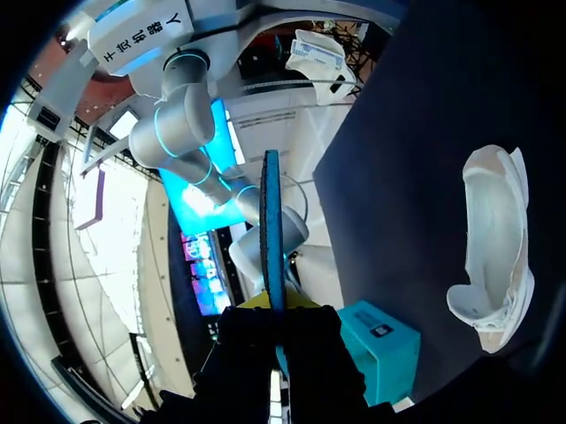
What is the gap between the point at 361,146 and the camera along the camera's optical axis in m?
0.475

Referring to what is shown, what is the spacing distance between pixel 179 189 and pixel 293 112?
300.4 cm

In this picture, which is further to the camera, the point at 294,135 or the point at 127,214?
the point at 127,214

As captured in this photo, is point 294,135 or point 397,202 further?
point 294,135

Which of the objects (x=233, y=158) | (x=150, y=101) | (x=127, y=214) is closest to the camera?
(x=233, y=158)

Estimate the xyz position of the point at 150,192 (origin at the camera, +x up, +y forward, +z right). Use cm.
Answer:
(83.6, 528.2, -450.4)

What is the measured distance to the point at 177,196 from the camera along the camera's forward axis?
4.483 ft

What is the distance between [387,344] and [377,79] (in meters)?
0.638

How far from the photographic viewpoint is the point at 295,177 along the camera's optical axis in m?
4.913

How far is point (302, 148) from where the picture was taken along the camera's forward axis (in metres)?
3.732

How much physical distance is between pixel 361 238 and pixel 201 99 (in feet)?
2.056

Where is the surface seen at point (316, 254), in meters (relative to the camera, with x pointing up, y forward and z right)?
(-1.004, 4.751, 0.904)

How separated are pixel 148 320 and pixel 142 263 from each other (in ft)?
6.956

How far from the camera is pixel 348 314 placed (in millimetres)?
593

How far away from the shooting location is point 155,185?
537.3cm

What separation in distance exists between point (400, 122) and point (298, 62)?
4.146 ft

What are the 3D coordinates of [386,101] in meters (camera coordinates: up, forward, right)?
(0.251, 0.302, 0.229)

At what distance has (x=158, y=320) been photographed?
187.35 inches

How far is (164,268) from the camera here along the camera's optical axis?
5.145 m

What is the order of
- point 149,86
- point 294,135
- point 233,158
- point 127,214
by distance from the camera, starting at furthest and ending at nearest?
point 127,214 → point 294,135 → point 233,158 → point 149,86

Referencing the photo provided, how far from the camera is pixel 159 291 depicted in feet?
16.200

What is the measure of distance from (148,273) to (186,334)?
2.662 metres

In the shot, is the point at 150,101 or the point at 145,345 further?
the point at 145,345
